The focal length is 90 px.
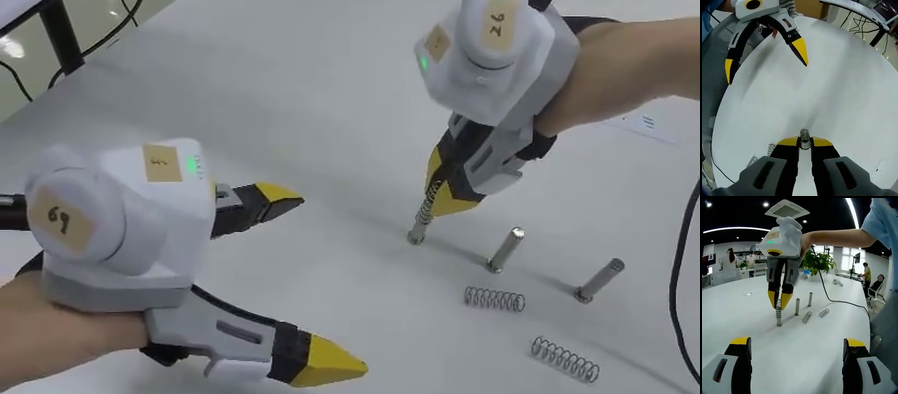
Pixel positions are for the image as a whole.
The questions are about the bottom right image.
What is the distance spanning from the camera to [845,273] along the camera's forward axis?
12.037ft

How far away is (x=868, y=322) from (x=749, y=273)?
3261mm

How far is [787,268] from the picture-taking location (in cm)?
18.3

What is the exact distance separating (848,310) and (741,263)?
12.218 feet

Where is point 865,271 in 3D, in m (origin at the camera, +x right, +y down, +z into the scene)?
(2.543, -0.974, 2.547)

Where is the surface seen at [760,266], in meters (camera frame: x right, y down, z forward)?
(-1.388, -1.072, 2.742)

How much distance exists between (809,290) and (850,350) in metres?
0.506

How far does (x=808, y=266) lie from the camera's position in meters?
0.824

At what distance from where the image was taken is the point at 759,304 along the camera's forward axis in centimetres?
33.4

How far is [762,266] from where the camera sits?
2797mm

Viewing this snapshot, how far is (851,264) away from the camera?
437.0cm

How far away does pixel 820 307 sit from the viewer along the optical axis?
1.162 ft

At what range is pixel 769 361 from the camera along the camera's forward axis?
0.123 m

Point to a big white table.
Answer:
[720,316]

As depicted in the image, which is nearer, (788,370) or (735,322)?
(788,370)

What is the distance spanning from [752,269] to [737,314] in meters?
3.005

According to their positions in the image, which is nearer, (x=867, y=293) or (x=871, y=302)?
(x=871, y=302)

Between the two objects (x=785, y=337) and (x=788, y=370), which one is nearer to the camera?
(x=788, y=370)

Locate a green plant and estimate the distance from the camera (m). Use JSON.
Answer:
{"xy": [819, 263], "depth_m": 0.780}
